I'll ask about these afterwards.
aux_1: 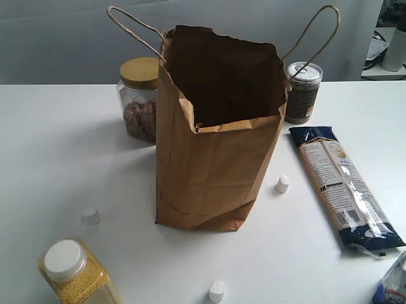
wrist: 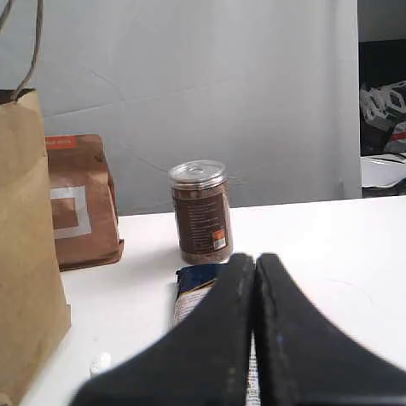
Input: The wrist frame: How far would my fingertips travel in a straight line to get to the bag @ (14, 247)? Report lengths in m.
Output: 0.271 m, roughly.
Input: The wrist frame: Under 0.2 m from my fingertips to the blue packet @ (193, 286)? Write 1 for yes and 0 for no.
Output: 0
